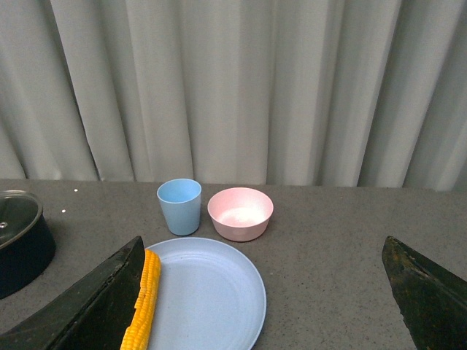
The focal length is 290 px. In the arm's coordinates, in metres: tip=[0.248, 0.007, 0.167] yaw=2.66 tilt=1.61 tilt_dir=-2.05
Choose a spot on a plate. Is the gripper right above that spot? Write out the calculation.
Plate: pixel (211, 294)
Where the gripper would land: below the image
Error right in the image ≈ -0.049 m
Error up in the image ≈ 0.212 m
Image right, in the arm's axes = (cos(yaw), sin(yaw)) = (cos(2.66), sin(2.66)) = (-0.886, 0.463)
Image up, in the arm's axes = (-sin(yaw), cos(yaw)) = (-0.463, -0.886)
Move = error right × image right + error up × image up = -0.049 × (-0.886, 0.463) + 0.212 × (-0.463, -0.886) = (-0.055, -0.211) m
New position = tip + move = (0.248, 0.007) + (-0.055, -0.211) = (0.193, -0.204) m
Distance to move = √((-0.055)² + (-0.211)²) = 0.218 m
Lined up (within 0.02 m)? 0.218 ≥ 0.02, so no
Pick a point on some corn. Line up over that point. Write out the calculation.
Corn: pixel (136, 333)
Where the gripper would land: below the image
Error right in the image ≈ -0.125 m
Error up in the image ≈ 0.127 m
Image right, in the arm's axes = (cos(yaw), sin(yaw)) = (cos(2.66), sin(2.66)) = (-0.886, 0.463)
Image up, in the arm's axes = (-sin(yaw), cos(yaw)) = (-0.463, -0.886)
Move = error right × image right + error up × image up = -0.125 × (-0.886, 0.463) + 0.127 × (-0.463, -0.886) = (0.052, -0.170) m
New position = tip + move = (0.248, 0.007) + (0.052, -0.170) = (0.300, -0.163) m
Distance to move = √(0.052² + (-0.170)²) = 0.178 m
Lined up before moving (within 0.02 m)? 0.178 ≥ 0.02, so no
